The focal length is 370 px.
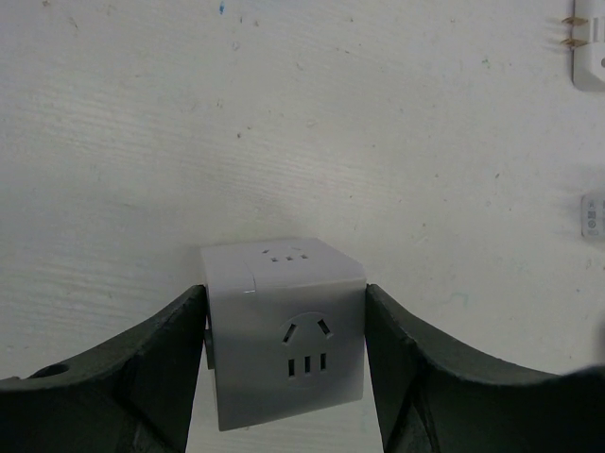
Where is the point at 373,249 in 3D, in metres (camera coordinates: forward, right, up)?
(0.215, 0.038, -0.012)

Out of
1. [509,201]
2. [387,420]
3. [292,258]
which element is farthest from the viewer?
[509,201]

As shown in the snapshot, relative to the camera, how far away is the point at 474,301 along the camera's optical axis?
236 millimetres

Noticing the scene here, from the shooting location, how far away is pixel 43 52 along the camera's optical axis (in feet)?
0.55

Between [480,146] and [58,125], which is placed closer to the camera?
[58,125]

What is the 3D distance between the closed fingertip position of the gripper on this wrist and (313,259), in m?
0.02

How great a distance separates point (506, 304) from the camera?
24.3 cm

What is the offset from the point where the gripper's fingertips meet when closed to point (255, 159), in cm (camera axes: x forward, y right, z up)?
(4.6, -2.0, 6.1)

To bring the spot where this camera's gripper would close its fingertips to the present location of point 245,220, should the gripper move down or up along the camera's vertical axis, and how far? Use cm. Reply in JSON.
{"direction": "up", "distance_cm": 2.9}

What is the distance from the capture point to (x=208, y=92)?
185 millimetres

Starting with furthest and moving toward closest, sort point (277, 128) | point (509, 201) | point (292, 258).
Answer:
1. point (509, 201)
2. point (277, 128)
3. point (292, 258)

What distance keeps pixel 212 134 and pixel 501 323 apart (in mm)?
216

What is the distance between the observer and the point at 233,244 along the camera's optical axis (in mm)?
193

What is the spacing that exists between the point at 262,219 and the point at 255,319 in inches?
3.20

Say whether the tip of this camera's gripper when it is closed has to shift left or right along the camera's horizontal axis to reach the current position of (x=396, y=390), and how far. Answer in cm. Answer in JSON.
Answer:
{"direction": "right", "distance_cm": 3.1}

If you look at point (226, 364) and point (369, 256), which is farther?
point (369, 256)

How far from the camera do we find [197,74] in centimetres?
18.3

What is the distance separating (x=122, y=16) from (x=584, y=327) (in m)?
0.35

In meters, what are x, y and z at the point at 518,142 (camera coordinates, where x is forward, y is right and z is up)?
(0.235, 0.135, 0.057)

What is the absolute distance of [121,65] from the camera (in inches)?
6.87

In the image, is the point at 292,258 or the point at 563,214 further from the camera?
the point at 563,214

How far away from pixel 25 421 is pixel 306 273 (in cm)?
9.1

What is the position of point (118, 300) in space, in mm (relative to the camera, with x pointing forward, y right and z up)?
(182, -95, -35)

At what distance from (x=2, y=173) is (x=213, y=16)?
0.406 feet

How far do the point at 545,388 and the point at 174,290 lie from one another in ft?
0.58

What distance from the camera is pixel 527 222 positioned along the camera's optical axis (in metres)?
0.24

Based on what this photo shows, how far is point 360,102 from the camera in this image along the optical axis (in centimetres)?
20.6
